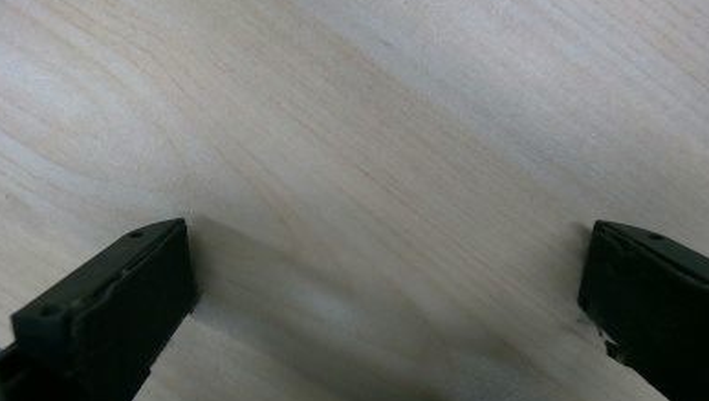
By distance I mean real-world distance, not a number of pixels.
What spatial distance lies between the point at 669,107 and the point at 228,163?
107mm

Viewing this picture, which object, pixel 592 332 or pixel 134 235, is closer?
pixel 134 235

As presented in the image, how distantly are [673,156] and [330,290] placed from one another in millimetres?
90

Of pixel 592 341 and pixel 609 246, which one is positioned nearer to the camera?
pixel 609 246

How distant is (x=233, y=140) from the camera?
9.7 centimetres

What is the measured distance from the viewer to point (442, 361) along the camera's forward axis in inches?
4.11

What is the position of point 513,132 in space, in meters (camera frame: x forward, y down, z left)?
(0.096, -0.016, -0.038)

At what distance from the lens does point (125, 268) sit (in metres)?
0.066

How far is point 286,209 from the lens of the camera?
9.9 cm

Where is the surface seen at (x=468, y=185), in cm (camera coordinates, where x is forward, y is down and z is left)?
(9.8, -0.4, -2.8)

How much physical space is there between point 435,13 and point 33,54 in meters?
0.096

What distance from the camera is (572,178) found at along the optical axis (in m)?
0.098

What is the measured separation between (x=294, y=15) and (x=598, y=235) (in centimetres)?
8.3

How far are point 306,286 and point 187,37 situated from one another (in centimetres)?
6.7

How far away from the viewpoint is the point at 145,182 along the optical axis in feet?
0.323

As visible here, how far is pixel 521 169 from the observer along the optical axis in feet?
0.320

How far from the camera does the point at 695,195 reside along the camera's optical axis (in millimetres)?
98

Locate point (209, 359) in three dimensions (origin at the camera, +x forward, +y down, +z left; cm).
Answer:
(10.5, 4.3, 3.9)

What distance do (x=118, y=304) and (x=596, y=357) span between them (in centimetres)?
11.2

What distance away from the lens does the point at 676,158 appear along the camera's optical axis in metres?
0.097
